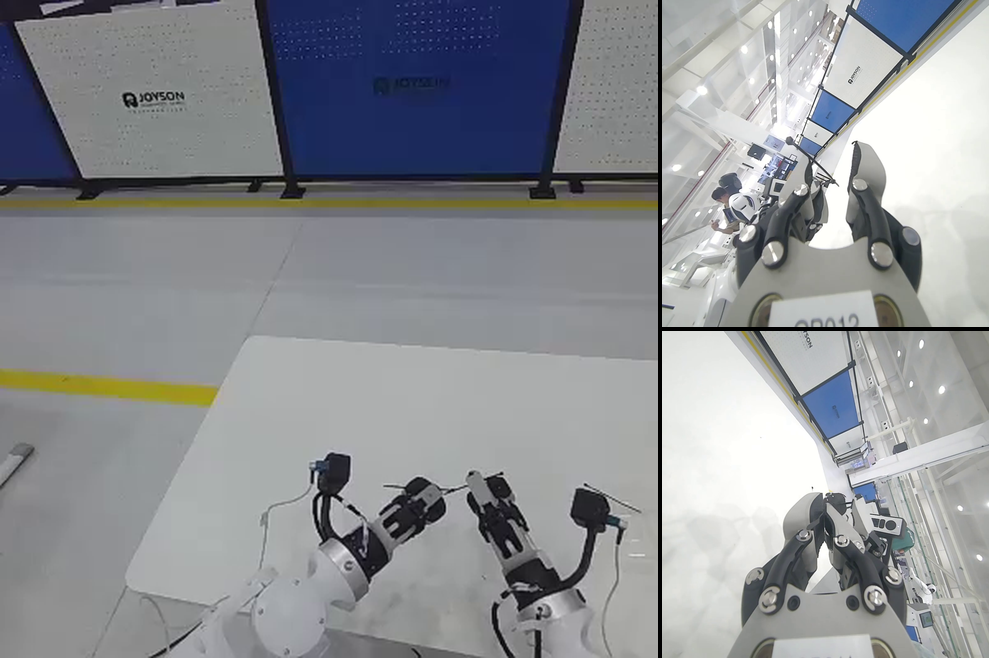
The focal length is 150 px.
Q: Estimate the camera's range to the surface at (x=943, y=147). Answer in a sentence.
A: The range from the camera to the surface at (x=943, y=147) is 0.2 m.
Q: Tell me the distance from the viewpoint to the surface at (x=683, y=285). Answer in a sentence.
A: The surface at (x=683, y=285) is at a depth of 4.3 m.
Q: From where this photo was taken, how far away is the surface at (x=752, y=145)? Answer in a sentence.
A: The surface at (x=752, y=145) has a depth from the camera of 4.4 m.
Q: What distance separates the surface at (x=838, y=238) from the camera? Answer in a sentence.
A: Relative to the camera, the surface at (x=838, y=238) sits at a depth of 0.4 m.
Q: i need the depth for the surface at (x=689, y=279)
Answer in a sentence.
A: The surface at (x=689, y=279) is at a depth of 4.5 m.
Q: What's the straight distance from the surface at (x=683, y=285) over to the surface at (x=943, y=147)? Answer in a sentence.
A: The direct distance between the surface at (x=683, y=285) and the surface at (x=943, y=147) works out to 6.8 m.
Q: Which is more close to camera, the surface at (x=691, y=47) or the surface at (x=891, y=250)? Answer in a sentence.
A: Depth-wise, of the surface at (x=691, y=47) and the surface at (x=891, y=250), the nearer is the surface at (x=891, y=250).
